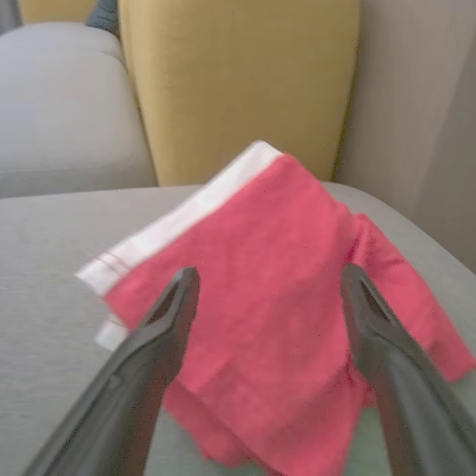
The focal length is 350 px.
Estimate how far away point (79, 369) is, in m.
0.208
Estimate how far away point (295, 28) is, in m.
0.472
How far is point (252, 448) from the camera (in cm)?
14.7
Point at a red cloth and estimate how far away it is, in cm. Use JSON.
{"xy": [268, 395], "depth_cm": 15.8}
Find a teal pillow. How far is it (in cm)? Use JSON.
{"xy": [104, 16], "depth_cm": 193.5}
